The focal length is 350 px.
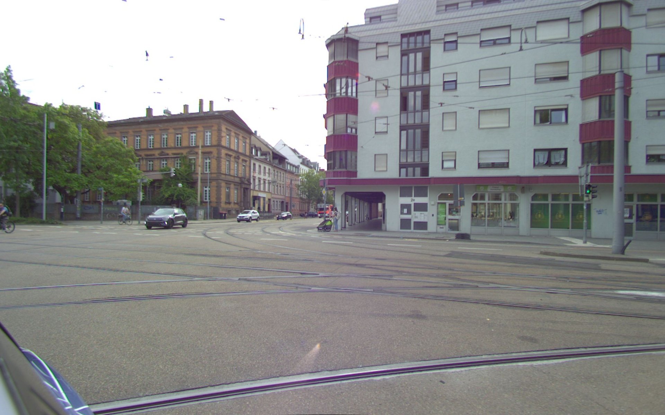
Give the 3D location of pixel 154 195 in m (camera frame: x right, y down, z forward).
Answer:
(-27.95, -1.78, 56.05)

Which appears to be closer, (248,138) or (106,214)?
(106,214)

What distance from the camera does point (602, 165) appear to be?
21.2m

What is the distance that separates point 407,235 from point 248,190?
148 feet

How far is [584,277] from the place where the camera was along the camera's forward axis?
8127 mm

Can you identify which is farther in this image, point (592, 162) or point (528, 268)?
point (592, 162)

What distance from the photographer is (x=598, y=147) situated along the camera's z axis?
78.1 ft

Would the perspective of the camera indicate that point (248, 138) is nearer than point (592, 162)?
No

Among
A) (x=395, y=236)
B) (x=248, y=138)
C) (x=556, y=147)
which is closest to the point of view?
(x=395, y=236)

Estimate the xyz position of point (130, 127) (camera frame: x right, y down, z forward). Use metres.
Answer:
(-32.86, -12.77, 57.77)

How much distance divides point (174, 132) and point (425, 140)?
141ft

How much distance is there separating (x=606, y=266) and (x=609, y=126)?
15809 millimetres

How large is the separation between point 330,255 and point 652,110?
76.6 feet

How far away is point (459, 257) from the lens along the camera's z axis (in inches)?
452

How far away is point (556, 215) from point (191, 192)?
44.7 m

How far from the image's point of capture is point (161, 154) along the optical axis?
183ft

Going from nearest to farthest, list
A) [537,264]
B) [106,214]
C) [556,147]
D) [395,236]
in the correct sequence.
[537,264], [395,236], [556,147], [106,214]

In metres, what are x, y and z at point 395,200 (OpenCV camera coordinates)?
(5.06, -0.43, 25.73)

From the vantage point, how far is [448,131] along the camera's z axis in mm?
24670

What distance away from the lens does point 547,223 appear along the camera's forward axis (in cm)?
2274

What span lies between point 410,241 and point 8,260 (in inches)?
600

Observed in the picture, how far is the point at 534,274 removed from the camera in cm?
840

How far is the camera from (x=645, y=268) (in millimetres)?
9587
